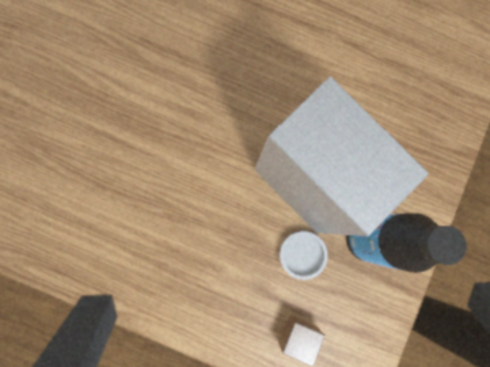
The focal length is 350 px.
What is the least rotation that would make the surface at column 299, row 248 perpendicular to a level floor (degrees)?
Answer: approx. 90 degrees
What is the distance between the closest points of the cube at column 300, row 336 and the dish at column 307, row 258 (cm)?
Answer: approx. 4.3 centimeters
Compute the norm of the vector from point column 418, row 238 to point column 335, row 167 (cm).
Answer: approx. 9.3 centimeters
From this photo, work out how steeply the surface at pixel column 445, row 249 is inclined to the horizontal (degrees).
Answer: approx. 0 degrees
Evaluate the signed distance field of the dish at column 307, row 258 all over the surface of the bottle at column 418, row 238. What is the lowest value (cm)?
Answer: approx. 2.8 centimeters
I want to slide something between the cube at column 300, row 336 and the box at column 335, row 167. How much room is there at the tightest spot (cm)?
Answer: approx. 10.0 centimeters
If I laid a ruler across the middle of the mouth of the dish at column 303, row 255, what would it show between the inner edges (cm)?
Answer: approx. 4.8 centimeters
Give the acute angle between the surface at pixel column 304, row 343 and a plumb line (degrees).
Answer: approx. 90 degrees
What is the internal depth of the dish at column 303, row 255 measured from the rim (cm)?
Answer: approx. 1.1 centimeters
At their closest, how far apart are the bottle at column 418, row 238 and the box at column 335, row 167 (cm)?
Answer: approx. 2.2 centimeters
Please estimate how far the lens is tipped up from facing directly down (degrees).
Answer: approx. 8 degrees
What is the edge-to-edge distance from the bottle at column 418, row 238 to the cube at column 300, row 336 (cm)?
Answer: approx. 9.2 centimeters
